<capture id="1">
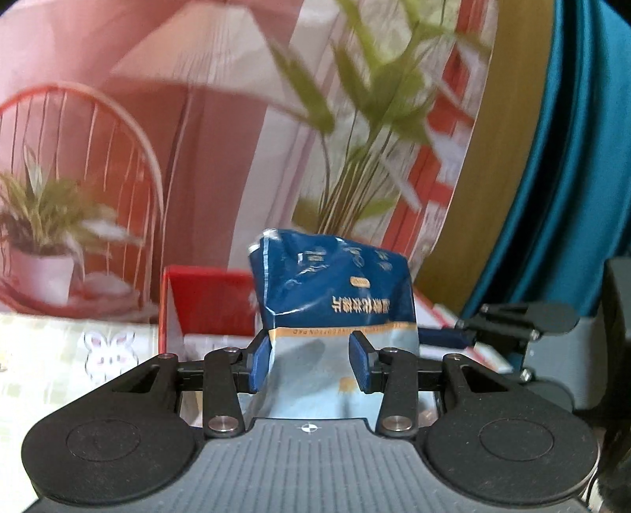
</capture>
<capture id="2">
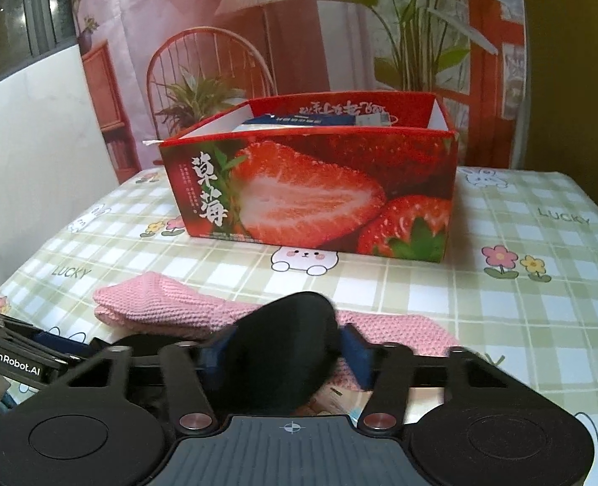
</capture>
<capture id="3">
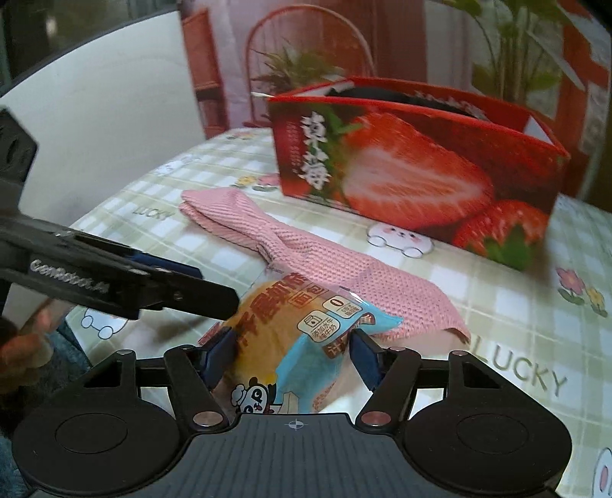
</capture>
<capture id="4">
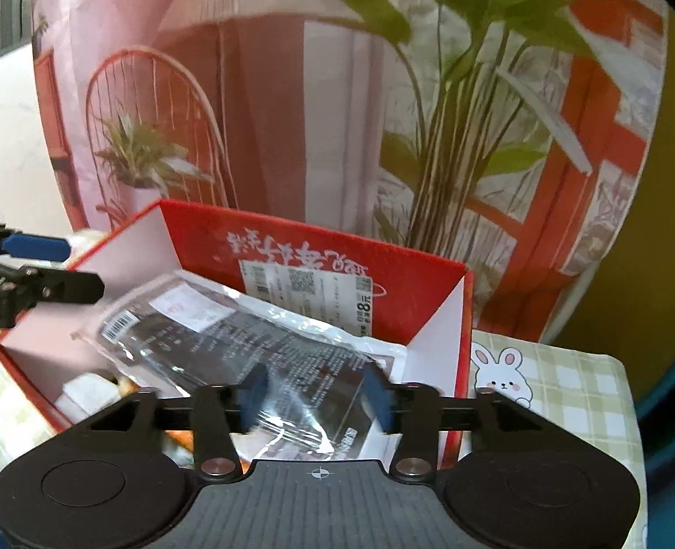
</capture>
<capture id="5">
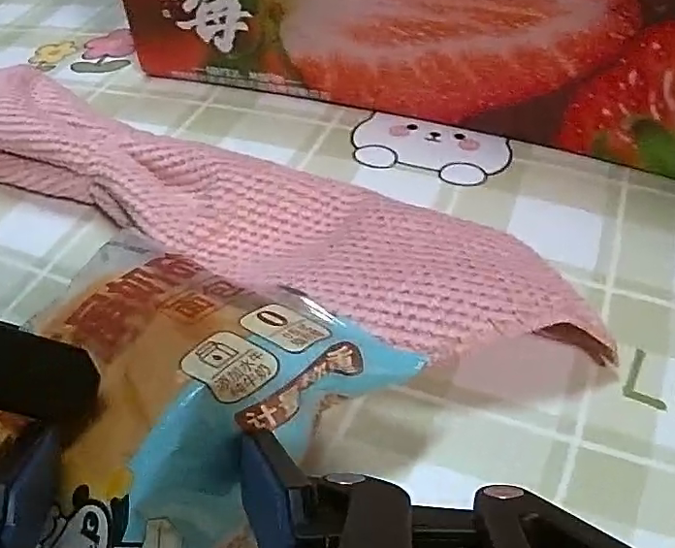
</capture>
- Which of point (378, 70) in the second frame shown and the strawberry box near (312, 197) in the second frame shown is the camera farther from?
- Point (378, 70) in the second frame shown
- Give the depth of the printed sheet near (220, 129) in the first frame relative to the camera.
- 35.1 centimeters
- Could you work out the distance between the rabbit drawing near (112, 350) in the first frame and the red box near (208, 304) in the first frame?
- 15.5 centimeters
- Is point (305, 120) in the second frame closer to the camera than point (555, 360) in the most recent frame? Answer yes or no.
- No
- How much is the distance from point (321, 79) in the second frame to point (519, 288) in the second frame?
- 52.6 centimeters
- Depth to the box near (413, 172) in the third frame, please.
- 23.9 centimeters
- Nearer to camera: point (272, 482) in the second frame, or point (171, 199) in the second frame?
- Point (272, 482) in the second frame
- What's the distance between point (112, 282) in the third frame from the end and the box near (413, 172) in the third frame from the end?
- 24.9 centimeters
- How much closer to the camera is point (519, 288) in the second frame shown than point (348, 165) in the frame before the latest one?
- 16.1 centimeters
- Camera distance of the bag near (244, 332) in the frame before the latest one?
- 26.1 centimeters
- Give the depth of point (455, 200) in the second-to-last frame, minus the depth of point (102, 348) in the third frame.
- 16.3 centimeters
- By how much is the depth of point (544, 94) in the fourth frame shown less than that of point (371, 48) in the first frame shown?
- 10.2 centimeters
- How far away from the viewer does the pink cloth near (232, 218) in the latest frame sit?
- 24.4 centimeters
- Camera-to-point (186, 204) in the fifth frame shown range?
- 24.8 centimeters
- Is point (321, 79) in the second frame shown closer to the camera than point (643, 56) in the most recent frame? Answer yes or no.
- No
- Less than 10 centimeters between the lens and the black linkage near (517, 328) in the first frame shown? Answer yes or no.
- No
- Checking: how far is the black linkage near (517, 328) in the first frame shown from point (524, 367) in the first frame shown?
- 4.2 centimeters
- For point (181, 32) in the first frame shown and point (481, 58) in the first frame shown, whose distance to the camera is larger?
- Point (481, 58) in the first frame shown
